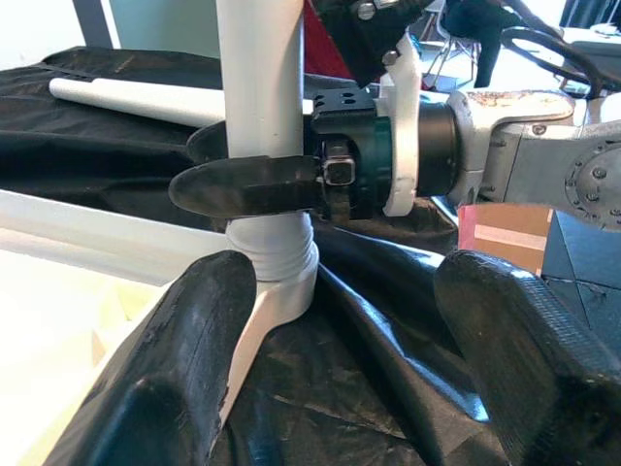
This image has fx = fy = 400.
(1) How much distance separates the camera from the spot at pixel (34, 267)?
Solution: 0.217 m.
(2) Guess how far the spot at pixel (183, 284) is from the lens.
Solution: 0.077 m.
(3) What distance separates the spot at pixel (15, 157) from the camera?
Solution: 0.332 m.
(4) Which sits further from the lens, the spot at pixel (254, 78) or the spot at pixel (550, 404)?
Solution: The spot at pixel (254, 78).
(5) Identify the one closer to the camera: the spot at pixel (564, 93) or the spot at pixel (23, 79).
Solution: The spot at pixel (564, 93).
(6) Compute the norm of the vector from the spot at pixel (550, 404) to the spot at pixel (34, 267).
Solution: 0.247 m.
